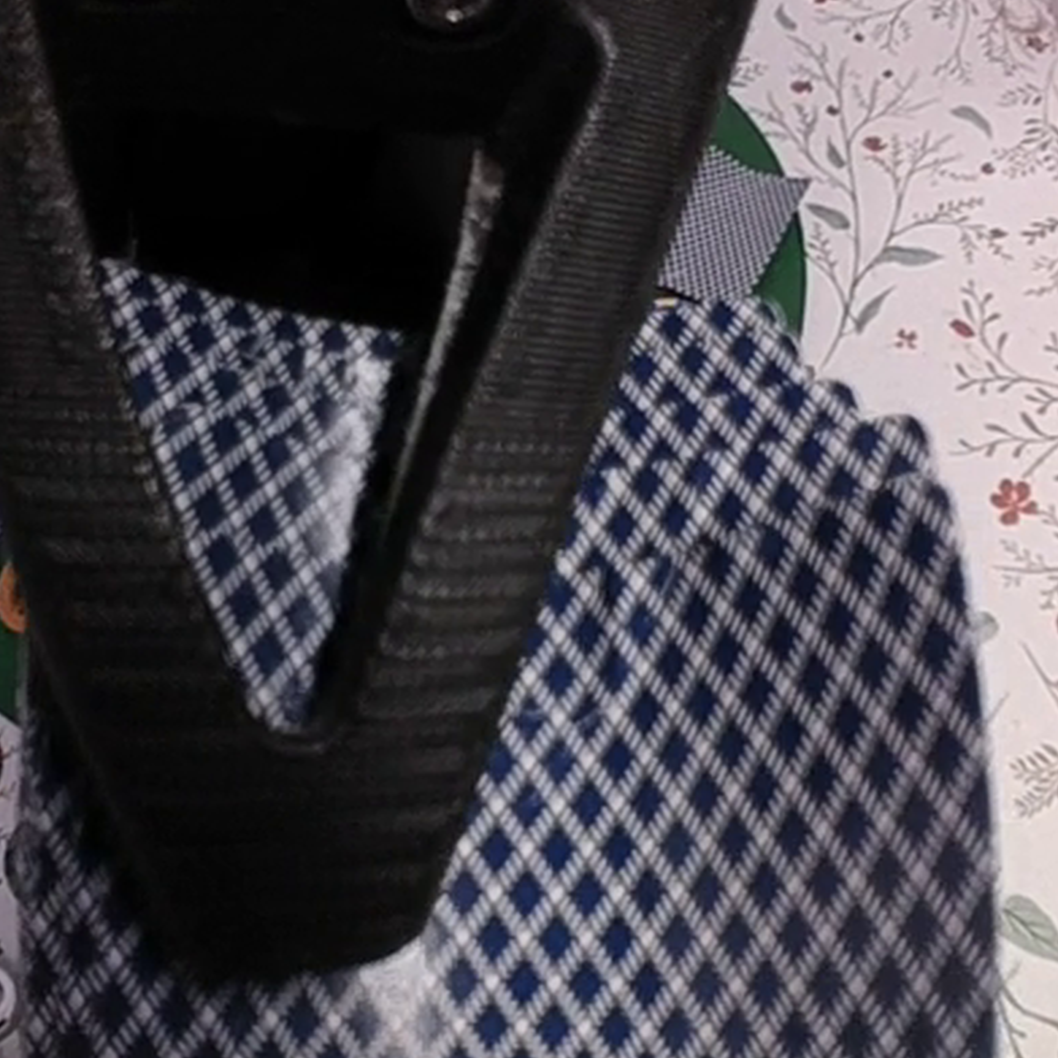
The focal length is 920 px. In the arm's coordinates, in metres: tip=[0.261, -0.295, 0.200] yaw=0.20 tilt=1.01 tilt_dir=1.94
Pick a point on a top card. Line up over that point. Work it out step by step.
Top card: pixel (759, 799)
Going straight down, the gripper lands at: (453, 958)
Offset right in the picture ≈ 0.033 m
Offset up in the picture ≈ 0.009 m
Picture right, in the arm's axes = (cos(yaw), sin(yaw)) = (cos(0.20), sin(0.20)) = (0.980, 0.199)
Picture up, in the arm's axes = (-sin(yaw), cos(yaw)) = (-0.199, 0.980)
Move = offset right × picture right + offset up × picture up = 0.033 × (0.980, 0.199) + 0.009 × (-0.199, 0.980) = (0.031, 0.015) m
Target = tip + move = (0.261, -0.295) + (0.031, 0.015) = (0.292, -0.280) m
Distance to move = √(0.031² + 0.015²) = 0.034 m
Lined up before moving (within 0.02 m)? 0.034 ≥ 0.02, so no
